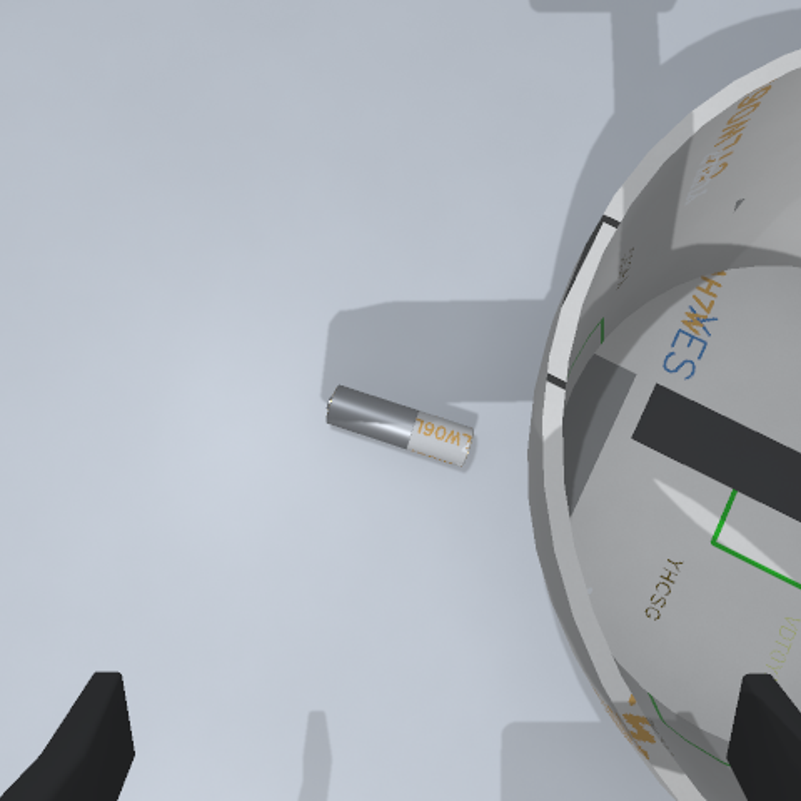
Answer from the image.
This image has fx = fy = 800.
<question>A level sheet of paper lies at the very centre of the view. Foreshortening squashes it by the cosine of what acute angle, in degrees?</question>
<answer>12</answer>
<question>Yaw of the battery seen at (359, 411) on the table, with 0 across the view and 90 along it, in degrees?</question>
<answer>18</answer>
